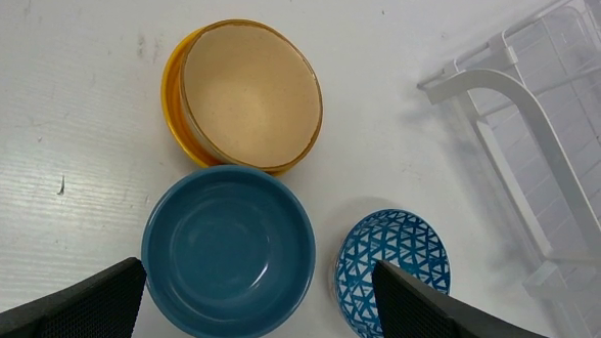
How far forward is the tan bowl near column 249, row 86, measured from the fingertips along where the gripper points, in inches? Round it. I'd say 9 inches.
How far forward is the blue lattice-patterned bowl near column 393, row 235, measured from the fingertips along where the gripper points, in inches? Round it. I'd say 6 inches.
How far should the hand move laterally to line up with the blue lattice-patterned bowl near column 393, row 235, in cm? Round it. Best guess: 12 centimeters right.
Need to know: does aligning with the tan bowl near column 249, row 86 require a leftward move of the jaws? yes
